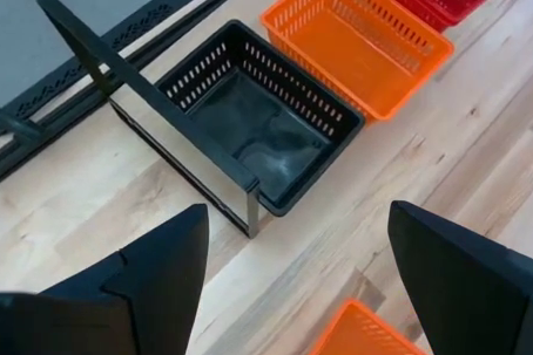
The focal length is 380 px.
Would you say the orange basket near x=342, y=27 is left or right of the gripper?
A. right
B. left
A.
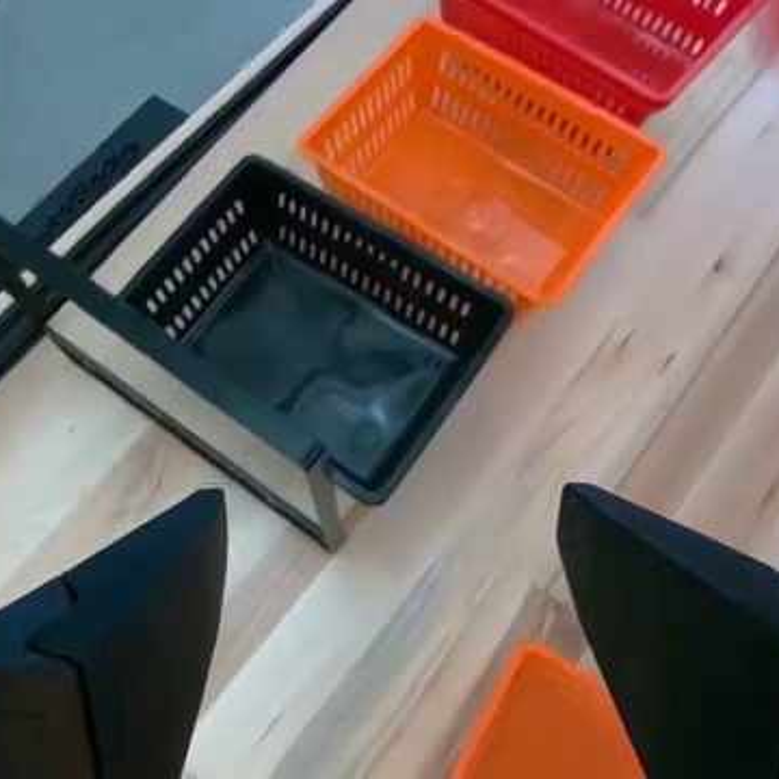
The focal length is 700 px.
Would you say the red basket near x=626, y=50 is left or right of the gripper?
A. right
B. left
A.
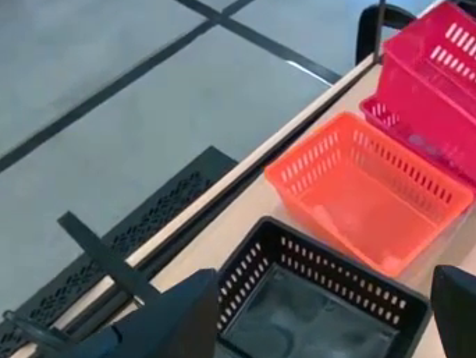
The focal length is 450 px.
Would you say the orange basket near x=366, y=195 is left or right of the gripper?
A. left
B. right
B.
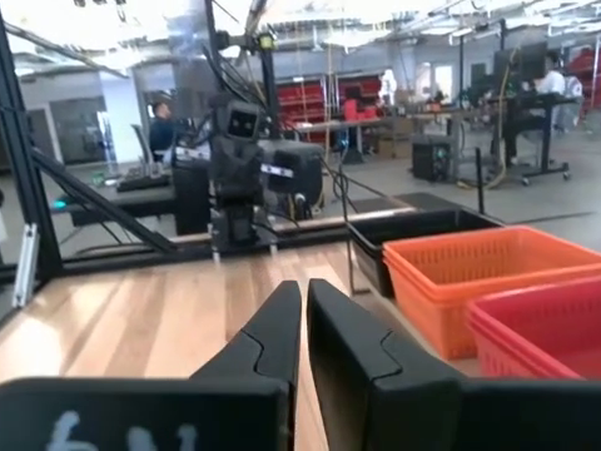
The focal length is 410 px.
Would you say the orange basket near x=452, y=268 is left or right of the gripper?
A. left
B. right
B.
